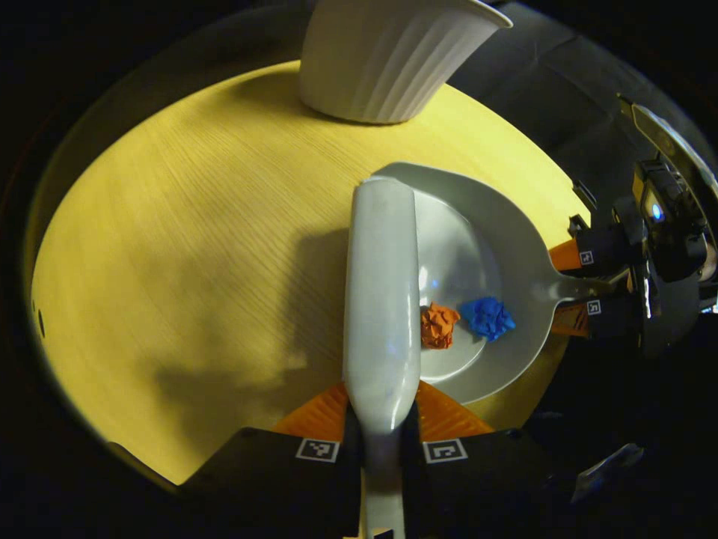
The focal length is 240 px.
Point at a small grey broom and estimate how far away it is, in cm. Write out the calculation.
Pixel: (381, 292)
Edge pixels: (344, 357), (420, 359)
Size in the image = sqrt((420 - 344)**2 + (359 - 357)**2) = 76 px
True size ~ 3.6 cm
Distance from the camera = focal length * true size / size in the image = 240 * 3.6 / 76 = 11.4 cm
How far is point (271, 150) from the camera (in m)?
0.20
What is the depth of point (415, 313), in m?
0.12
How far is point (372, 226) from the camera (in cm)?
12.6
